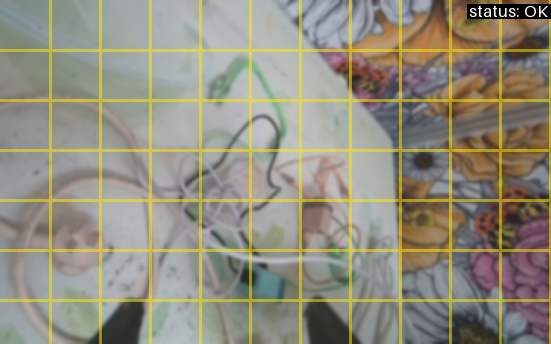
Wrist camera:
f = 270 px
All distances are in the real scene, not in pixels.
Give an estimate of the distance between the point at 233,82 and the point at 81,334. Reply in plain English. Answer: Estimated: 31.9cm.
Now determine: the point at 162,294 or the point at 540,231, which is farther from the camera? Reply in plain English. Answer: The point at 540,231 lies farther out.
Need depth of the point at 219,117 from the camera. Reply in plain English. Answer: Roughly 34.8cm.
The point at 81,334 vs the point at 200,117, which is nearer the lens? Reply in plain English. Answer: It's the point at 81,334.
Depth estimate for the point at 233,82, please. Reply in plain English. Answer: About 37.8cm from the camera.
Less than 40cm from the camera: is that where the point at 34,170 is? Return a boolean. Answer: True
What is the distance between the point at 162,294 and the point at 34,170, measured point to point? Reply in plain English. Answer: Just about 15.6cm.
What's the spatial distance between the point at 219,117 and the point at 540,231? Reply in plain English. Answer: Close to 76.5cm.
